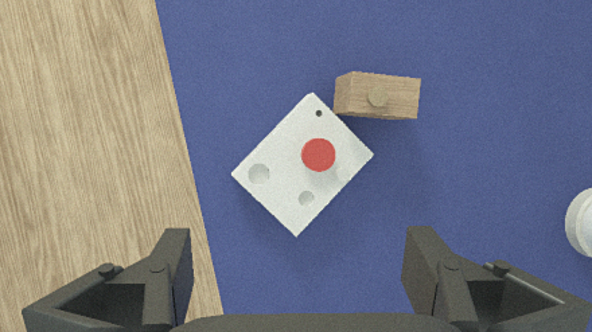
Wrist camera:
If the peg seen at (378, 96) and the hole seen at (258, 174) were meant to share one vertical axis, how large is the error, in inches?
5.6
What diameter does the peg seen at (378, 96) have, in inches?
0.8
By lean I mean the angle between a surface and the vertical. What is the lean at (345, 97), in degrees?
1
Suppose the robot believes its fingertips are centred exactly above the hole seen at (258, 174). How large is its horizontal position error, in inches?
0.8
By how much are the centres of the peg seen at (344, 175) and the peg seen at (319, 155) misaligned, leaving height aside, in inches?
1.3
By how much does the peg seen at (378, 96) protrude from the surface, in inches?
0.3
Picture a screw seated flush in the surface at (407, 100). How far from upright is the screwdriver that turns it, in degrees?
0
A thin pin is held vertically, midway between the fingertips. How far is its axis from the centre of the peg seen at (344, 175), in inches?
4.3
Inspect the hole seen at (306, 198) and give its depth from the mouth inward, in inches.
0.2
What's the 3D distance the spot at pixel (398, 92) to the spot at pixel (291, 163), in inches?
5.3
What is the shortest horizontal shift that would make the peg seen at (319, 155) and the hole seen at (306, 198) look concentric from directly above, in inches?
1.9
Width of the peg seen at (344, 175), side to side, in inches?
0.5
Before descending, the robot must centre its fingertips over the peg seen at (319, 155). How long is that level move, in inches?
3.3
